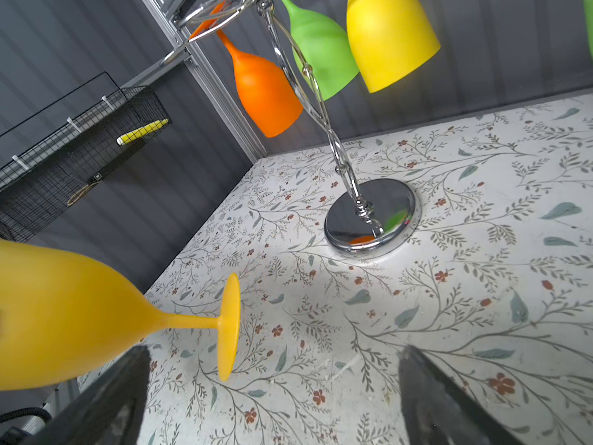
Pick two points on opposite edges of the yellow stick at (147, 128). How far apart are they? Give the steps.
Physical size ≈ 11.5 cm
Endpoints: (117, 142), (168, 120)
Apparent size = sqrt((168 - 117)^2 + (142 - 120)^2) = 56 px
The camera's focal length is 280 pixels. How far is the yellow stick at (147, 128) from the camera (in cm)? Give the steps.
Depth = focal length * physical size / apparent size = 280 * 11.5 / 56 = 57.5 cm
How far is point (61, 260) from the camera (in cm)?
18.0
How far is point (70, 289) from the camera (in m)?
0.17
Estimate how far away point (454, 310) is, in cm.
27.9
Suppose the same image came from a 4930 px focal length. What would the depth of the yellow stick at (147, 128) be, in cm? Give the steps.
Depth = focal length * physical size / apparent size = 4930 * 11.5 / 56 = 1012.4 cm
